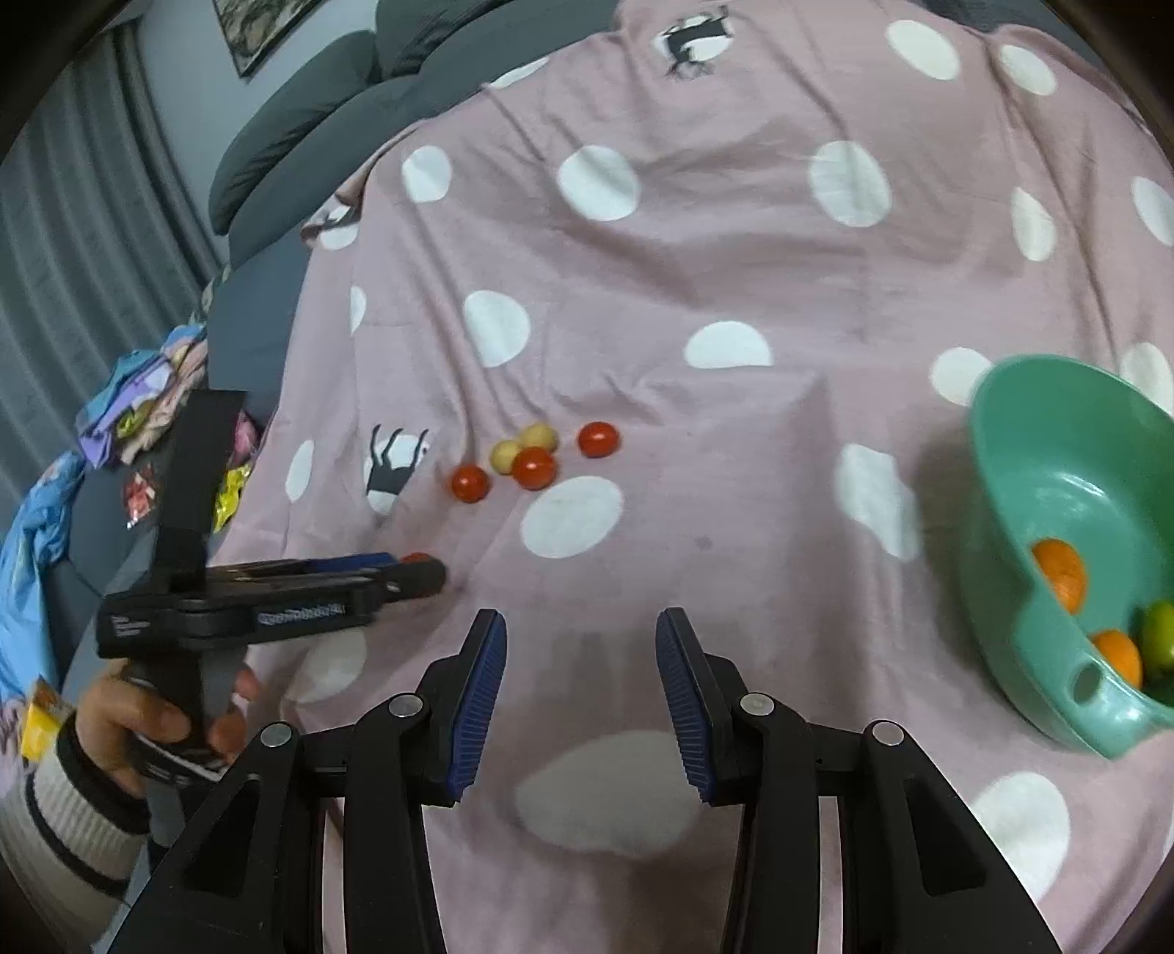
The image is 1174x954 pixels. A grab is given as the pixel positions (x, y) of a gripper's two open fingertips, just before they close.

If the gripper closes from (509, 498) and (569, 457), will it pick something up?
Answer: Yes

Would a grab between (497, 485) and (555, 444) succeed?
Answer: No

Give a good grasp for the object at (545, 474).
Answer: [[503, 484], [574, 463]]

